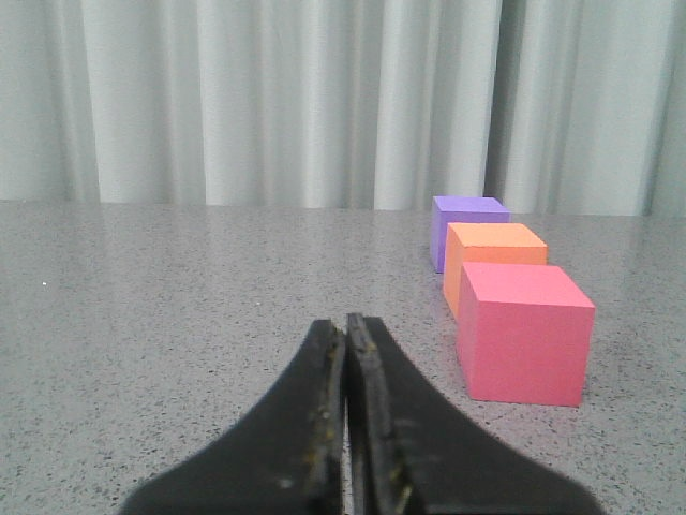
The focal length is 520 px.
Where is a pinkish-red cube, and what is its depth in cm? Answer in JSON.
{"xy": [525, 324], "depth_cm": 28.2}
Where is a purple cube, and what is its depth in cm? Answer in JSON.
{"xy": [470, 209], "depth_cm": 47.7}
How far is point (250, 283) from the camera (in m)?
0.455
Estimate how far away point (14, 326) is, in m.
0.374
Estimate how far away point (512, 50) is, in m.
0.678
